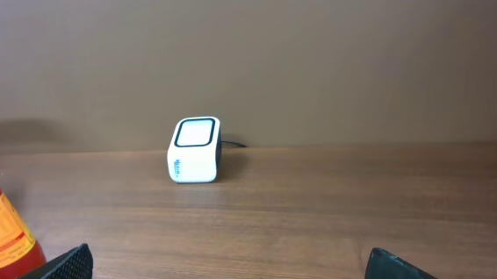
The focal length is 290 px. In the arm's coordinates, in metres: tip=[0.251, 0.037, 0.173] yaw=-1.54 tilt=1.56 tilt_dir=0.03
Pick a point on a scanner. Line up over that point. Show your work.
Scanner: pixel (195, 150)
Spot straight below the gripper: below the image
Offset right in the image ≈ -0.077 m
Offset up in the image ≈ 0.393 m
Image right, in the arm's axes = (cos(yaw), sin(yaw)) = (cos(-1.54), sin(-1.54)) = (0.031, -1.000)
Image up, in the arm's axes = (-sin(yaw), cos(yaw)) = (1.000, 0.031)
Move = offset right × image right + offset up × image up = -0.077 × (0.031, -1.000) + 0.393 × (1.000, 0.031) = (0.391, 0.089) m
Target = tip + move = (0.251, 0.037) + (0.391, 0.089) = (0.642, 0.126) m
Distance to move = √(0.391² + 0.089²) = 0.401 m
Lined up already (within 0.02 m)? 0.401 ≥ 0.02, so no
